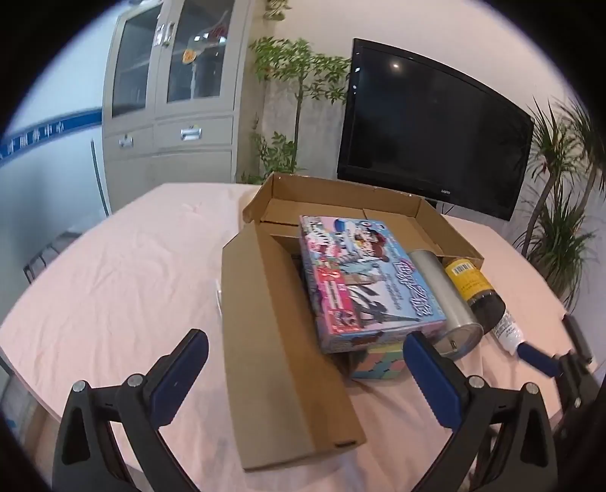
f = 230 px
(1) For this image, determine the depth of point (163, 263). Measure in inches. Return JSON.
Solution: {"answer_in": 15.1}
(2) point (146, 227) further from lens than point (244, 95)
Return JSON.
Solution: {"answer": false}
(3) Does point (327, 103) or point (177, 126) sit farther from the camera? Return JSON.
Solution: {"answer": "point (327, 103)"}
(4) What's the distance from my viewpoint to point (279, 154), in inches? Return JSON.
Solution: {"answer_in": 45.4}
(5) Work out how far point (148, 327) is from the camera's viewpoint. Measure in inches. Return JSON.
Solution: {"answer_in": 10.3}
